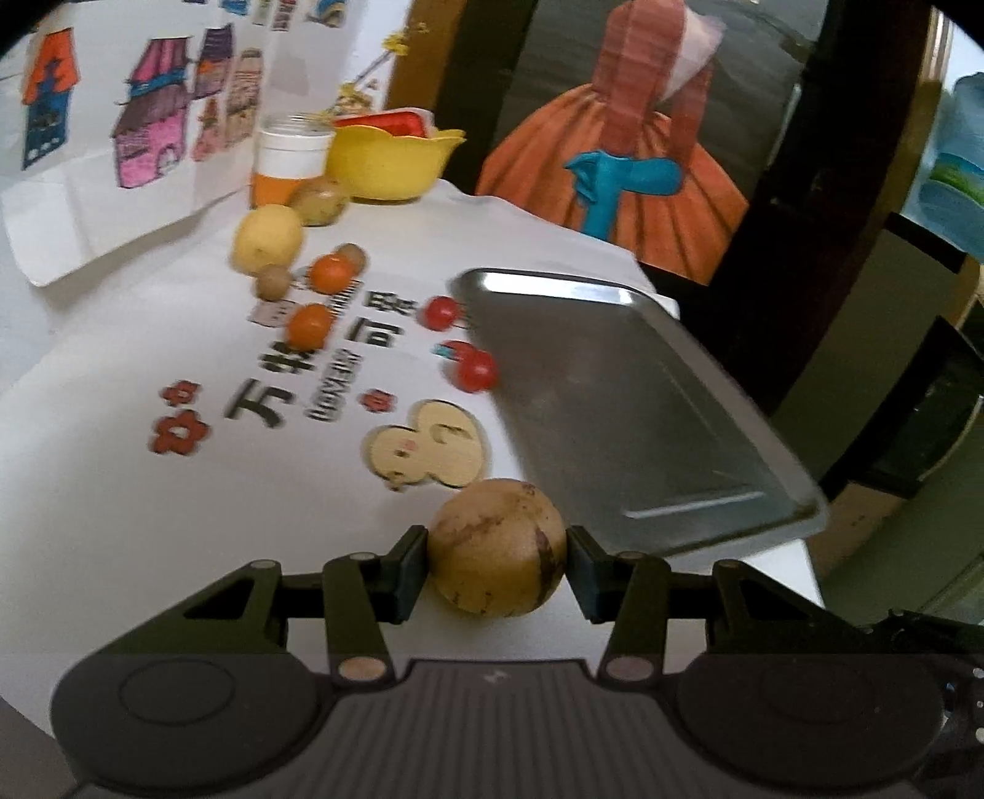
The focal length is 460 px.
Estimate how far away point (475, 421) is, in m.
0.247
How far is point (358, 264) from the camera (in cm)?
32.9
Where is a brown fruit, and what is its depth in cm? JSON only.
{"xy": [497, 551], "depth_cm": 12.6}
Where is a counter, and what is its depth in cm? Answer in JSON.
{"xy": [123, 492], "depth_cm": 14.4}
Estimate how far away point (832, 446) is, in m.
0.692
